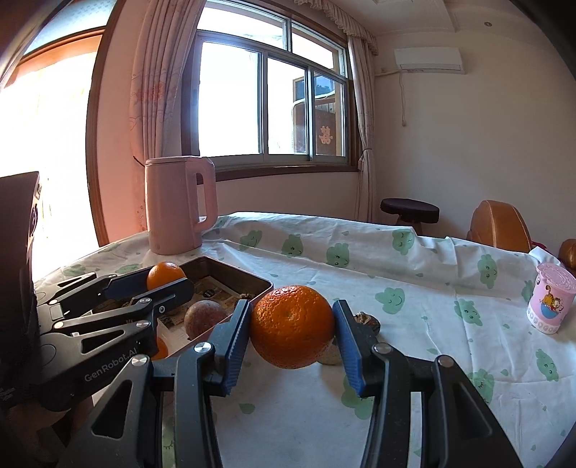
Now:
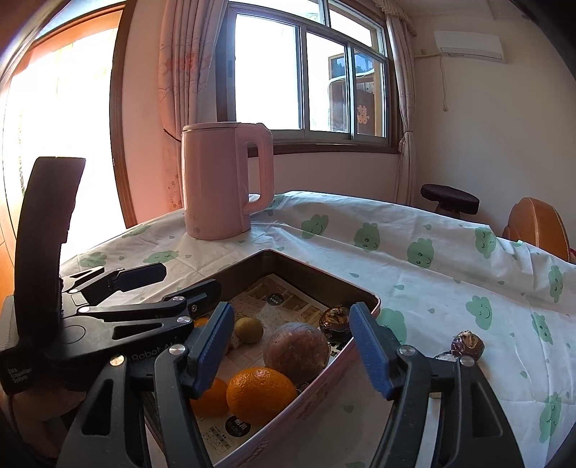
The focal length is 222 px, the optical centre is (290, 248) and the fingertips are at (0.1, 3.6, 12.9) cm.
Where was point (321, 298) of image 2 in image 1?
[241, 291]
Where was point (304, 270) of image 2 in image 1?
[232, 271]
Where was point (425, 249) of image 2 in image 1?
[341, 252]
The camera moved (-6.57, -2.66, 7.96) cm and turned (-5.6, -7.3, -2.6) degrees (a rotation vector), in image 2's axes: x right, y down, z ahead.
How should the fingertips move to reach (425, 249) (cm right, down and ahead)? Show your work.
Match in image 1: (341, 252)
Lens distortion: too large to triangulate
Depth by eye ~ 29.3 cm
Right of the camera ~ 20.7 cm
Down from the camera ~ 0.2 cm
From the fingertips = (right, down, depth) - fingertips = (20.7, 0.2, 29.3) - (0.1, 3.6, 12.9) = (20.6, -3.4, 16.4) cm
Is that point where the fingertips would close? no
